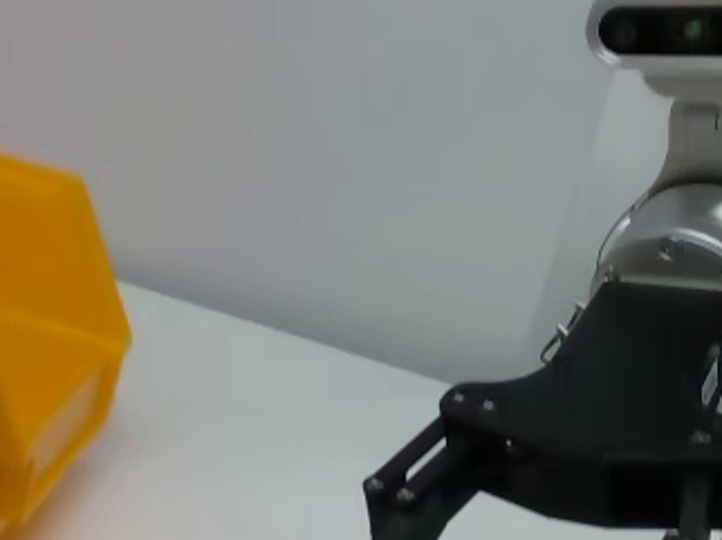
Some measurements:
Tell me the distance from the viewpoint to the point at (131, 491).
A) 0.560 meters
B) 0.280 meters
A)
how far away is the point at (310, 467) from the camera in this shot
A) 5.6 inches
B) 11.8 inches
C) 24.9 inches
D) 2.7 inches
C)
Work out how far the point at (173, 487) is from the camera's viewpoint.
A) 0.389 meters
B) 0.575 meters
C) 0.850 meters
B)
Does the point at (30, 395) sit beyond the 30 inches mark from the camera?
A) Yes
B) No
B)
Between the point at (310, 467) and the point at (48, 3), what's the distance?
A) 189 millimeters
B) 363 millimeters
B)
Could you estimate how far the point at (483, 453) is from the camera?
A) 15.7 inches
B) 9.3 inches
A)
